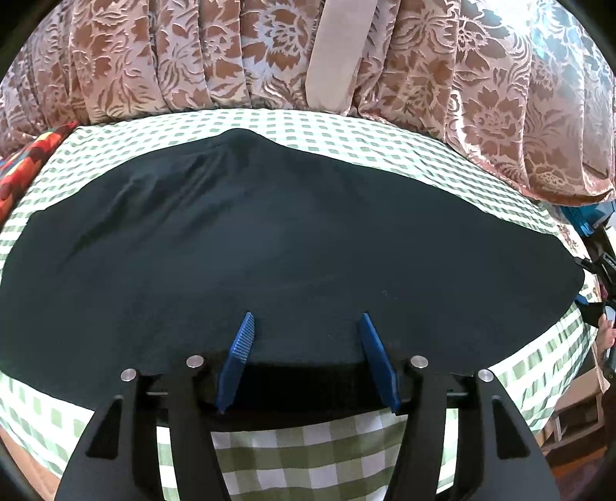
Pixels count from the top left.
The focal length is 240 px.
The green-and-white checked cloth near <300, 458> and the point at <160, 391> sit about 80 mm from each other.
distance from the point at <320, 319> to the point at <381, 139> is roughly 370 mm
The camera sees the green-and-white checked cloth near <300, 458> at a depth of 90 mm.
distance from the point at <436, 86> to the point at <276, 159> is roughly 422 mm
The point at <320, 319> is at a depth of 133 mm.
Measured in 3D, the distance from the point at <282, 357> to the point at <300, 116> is 398 mm.
